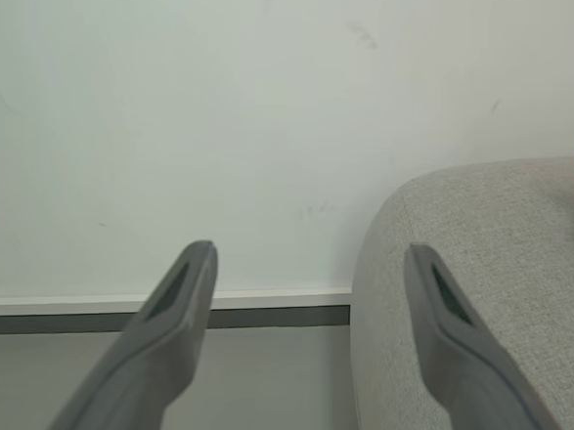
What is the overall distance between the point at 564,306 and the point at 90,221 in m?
0.584

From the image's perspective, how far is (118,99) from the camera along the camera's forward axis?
0.574 meters

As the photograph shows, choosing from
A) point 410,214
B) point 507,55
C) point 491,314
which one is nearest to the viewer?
point 491,314

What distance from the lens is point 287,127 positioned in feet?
1.912

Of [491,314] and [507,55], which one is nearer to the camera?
[491,314]

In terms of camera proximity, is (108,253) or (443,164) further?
(108,253)

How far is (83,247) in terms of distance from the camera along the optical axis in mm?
684

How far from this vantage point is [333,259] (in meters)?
0.682

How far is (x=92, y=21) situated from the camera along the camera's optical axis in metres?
0.531

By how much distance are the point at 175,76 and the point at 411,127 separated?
28.3 centimetres

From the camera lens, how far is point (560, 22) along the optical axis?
50.5 centimetres

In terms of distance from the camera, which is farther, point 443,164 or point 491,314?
point 443,164

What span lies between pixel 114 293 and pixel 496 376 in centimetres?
72.3

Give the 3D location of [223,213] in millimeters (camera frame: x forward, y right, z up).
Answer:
(648, -86, 2)

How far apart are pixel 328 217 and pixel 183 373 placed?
0.564m

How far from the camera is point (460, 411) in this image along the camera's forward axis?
7.5cm

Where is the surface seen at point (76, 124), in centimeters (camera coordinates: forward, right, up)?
(59.1, -25.3, 10.9)

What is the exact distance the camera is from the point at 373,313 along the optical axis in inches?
15.77

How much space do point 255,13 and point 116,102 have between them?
0.194 meters

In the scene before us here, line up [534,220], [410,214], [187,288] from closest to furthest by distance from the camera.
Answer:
[187,288]
[534,220]
[410,214]

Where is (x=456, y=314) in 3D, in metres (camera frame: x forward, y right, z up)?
(0.087, 0.031, -0.018)

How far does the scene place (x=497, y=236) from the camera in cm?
33.4

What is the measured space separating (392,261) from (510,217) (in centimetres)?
9.8
